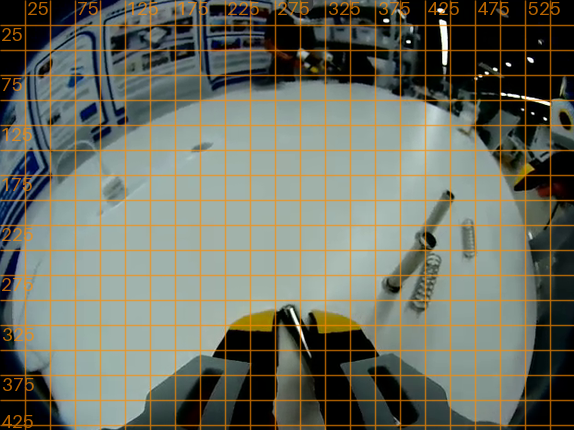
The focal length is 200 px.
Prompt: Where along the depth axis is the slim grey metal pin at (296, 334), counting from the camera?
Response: The slim grey metal pin at (296, 334) sits about 10.3 centimetres away.

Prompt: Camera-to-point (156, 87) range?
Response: Estimated at 56.5 centimetres.

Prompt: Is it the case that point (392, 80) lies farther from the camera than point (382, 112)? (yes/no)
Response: Yes.

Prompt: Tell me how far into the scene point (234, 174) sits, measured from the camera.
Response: Maybe 24.2 centimetres.

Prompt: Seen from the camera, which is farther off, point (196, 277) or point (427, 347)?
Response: The farther one is point (196, 277).

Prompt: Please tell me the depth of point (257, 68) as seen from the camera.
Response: Around 190.6 centimetres.

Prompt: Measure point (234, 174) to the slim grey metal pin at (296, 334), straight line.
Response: The distance is about 20.0 centimetres.

